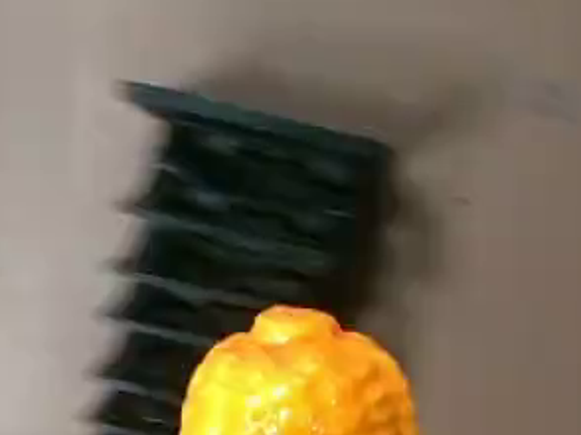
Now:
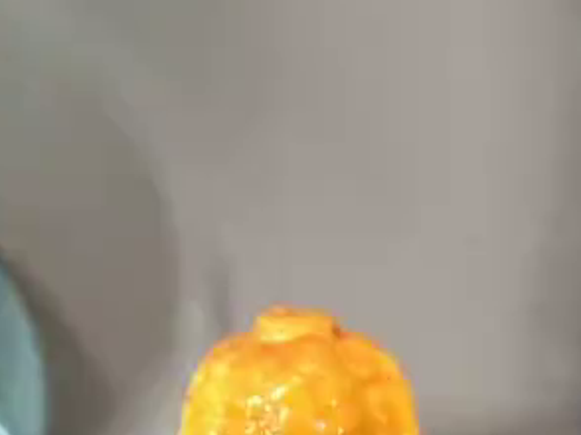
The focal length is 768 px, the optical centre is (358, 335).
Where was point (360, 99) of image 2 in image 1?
out of view
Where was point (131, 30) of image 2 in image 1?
out of view
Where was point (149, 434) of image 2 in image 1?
out of view
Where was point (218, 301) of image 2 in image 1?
out of view
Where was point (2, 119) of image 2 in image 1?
out of view
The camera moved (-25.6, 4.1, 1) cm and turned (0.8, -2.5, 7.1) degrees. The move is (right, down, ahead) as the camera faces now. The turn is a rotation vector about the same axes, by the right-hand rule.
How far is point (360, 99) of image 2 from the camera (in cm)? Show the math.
In image 1: out of view, so can't triangulate
Estimated depth ≈ 41.1 cm
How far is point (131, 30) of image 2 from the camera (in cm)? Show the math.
In image 1: out of view, so can't triangulate
Estimated depth ≈ 40.7 cm
